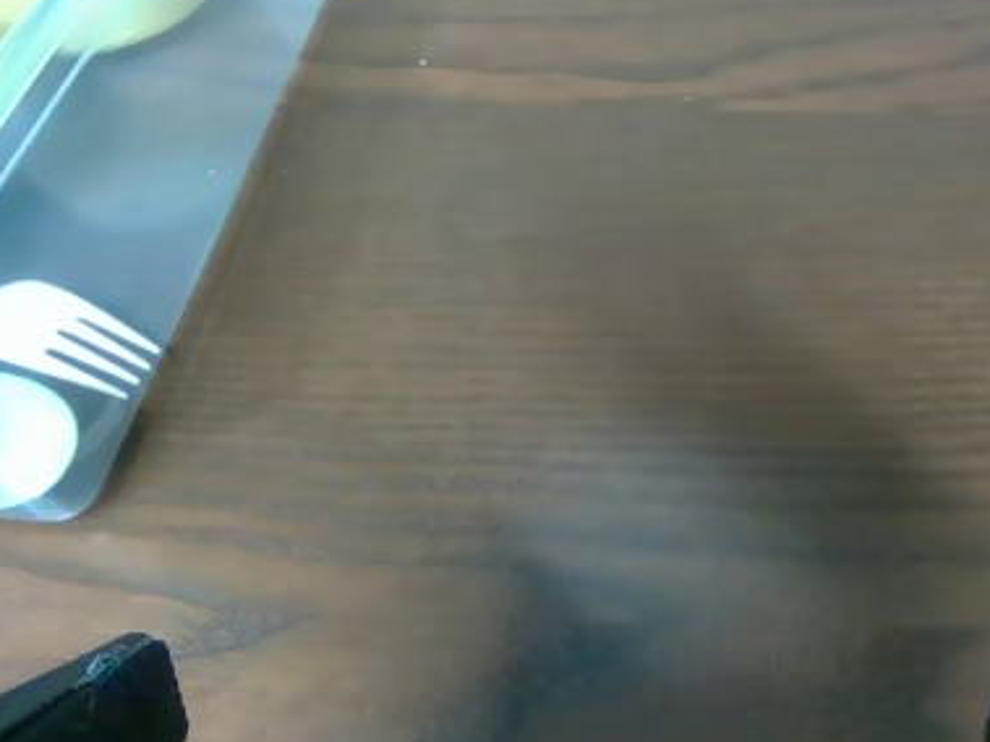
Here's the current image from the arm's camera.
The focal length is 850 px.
Quick one: lateral offset from the jaws to the fork at (x=24, y=322)? Answer in a sentence. Answer: The horizontal offset in the image from the tool tip to the fork at (x=24, y=322) is 119 mm to the left.
Suppose you drive the end effector forward by 200 mm. Would you still come up short of the fork at (x=24, y=322)? Answer: No.
How far off are the gripper fingertips from the container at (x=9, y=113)? Answer in a sentence. Answer: The Euclidean distance from the gripper fingertips to the container is 159 mm.
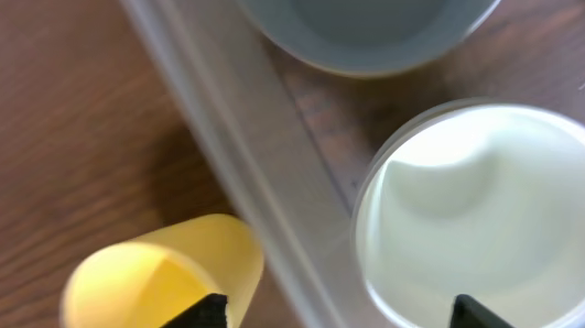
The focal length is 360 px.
Quick one: lateral offset from the jaws to the container at (x=292, y=124)? Answer in a sentence. Answer: The horizontal offset in the image from the tool tip to the container at (x=292, y=124) is 24 mm to the left.
Suppose you drive the end effector forward by 60 mm. Would you still come up short of the container at (x=292, y=124)? Answer: Yes.
How far off are the gripper fingertips from the yellow cup? Answer in a sentence. Answer: The Euclidean distance from the gripper fingertips to the yellow cup is 134 mm.
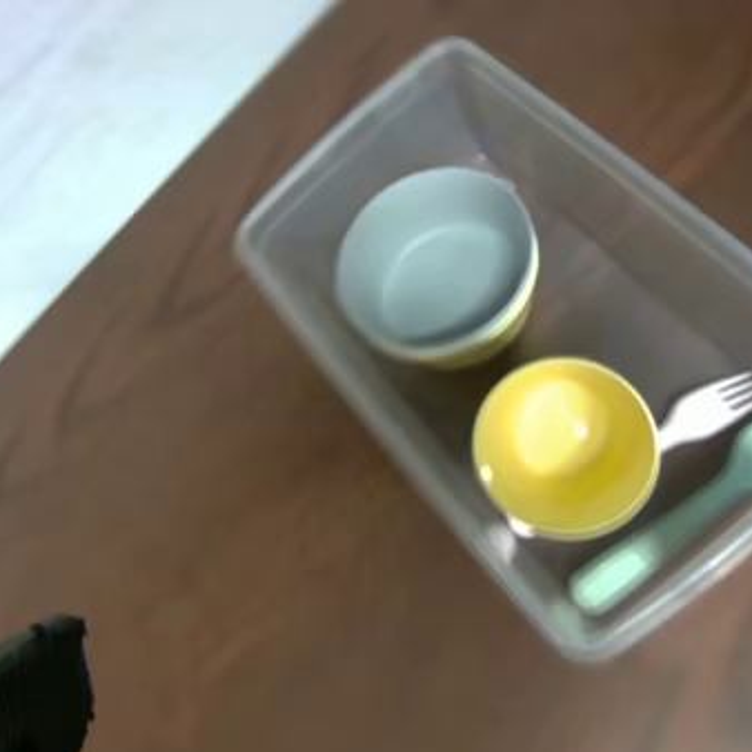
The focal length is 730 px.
Quick one: lateral offset from the jaws to the yellow bowl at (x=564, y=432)? Answer in a sentence. Answer: The horizontal offset in the image from the tool tip to the yellow bowl is 77 mm to the right.
Suppose you drive the end effector forward by 600 mm. Would you still come up short of the fork? Answer: No.
How far off are the gripper fingertips from the container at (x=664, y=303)? Answer in a sentence. Answer: The Euclidean distance from the gripper fingertips to the container is 395 mm.
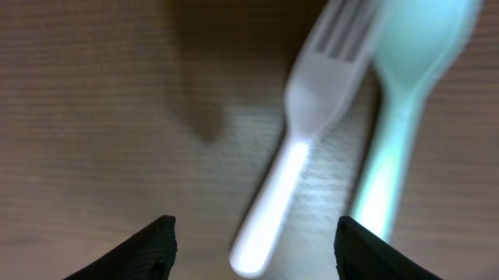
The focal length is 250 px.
Quick one: lateral offset from the jaws to the fork at (x=328, y=71)? Answer in a sentence. Answer: The horizontal offset in the image from the tool tip to the fork at (x=328, y=71) is 33 mm to the right.
Suppose you drive the end effector forward by 80 mm. Would you still come up short of the pale green spoon? Answer: No.
